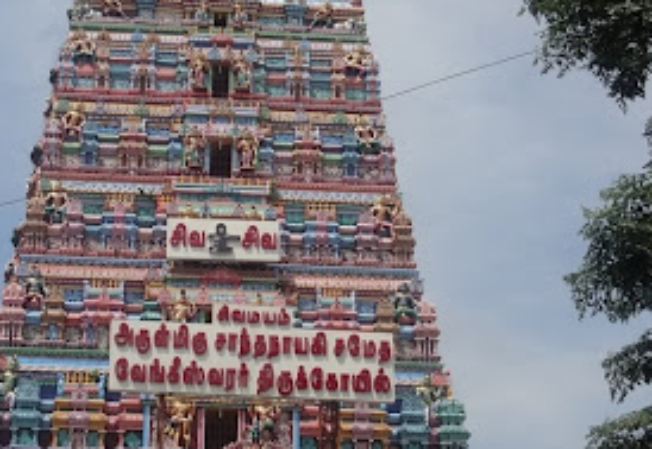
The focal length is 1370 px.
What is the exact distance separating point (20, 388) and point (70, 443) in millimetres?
1387

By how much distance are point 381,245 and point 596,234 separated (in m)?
12.5

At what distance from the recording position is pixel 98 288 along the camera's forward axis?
26.7m

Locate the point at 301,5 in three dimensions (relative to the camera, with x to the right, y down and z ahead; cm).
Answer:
(-59, -510, 3188)

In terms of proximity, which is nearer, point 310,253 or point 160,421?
point 160,421

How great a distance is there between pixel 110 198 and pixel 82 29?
4582 mm

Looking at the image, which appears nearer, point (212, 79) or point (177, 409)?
point (177, 409)

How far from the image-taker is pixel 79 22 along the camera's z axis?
99.8 feet

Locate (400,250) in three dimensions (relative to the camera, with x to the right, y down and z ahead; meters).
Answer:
(1.50, 0.53, 28.15)

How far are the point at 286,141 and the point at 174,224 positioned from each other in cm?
353

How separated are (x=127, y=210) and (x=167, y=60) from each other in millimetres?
4309

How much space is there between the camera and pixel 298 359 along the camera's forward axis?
24.2 metres

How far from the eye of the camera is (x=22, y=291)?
26.3m

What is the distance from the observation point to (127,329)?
78.1ft

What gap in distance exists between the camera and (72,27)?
3041cm

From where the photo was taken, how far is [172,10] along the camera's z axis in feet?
103

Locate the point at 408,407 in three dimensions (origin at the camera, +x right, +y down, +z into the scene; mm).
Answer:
(1504, 3408, 25883)

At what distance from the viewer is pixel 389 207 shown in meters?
28.5

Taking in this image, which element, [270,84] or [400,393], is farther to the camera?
[270,84]

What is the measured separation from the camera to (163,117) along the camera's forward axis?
2954 centimetres

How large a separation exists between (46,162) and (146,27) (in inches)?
176
